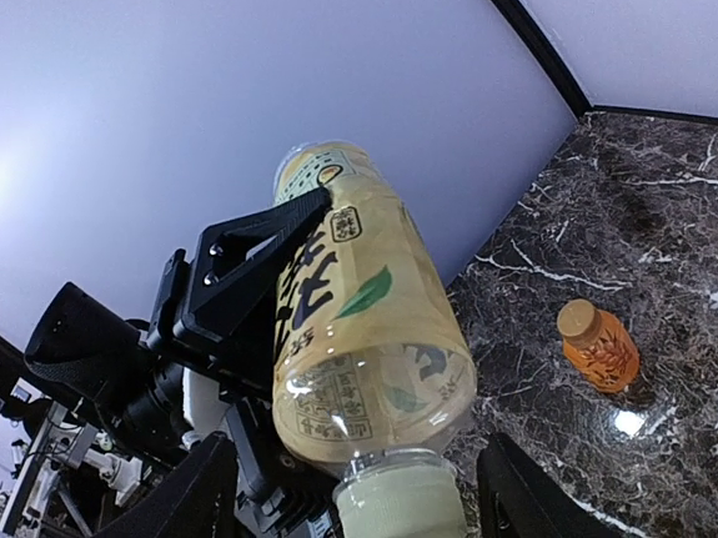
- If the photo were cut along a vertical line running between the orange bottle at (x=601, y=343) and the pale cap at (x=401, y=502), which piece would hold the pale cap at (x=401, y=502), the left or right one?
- left
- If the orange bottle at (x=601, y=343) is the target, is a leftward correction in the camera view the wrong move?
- yes
